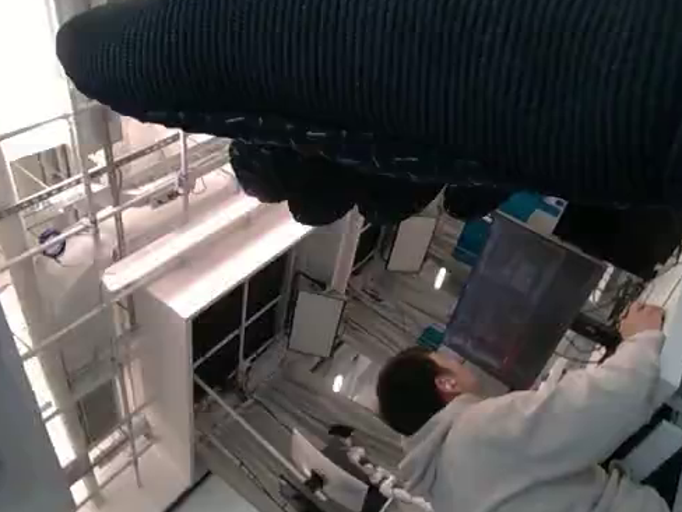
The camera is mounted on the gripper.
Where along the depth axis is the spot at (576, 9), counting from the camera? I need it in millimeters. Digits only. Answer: 56
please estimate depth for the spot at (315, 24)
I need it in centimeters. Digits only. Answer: 6.7
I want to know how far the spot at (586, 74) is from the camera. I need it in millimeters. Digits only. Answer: 57
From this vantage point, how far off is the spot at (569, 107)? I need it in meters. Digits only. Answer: 0.059
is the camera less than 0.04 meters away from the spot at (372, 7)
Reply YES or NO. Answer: NO
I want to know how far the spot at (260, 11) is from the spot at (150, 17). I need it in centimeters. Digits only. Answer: 1.9
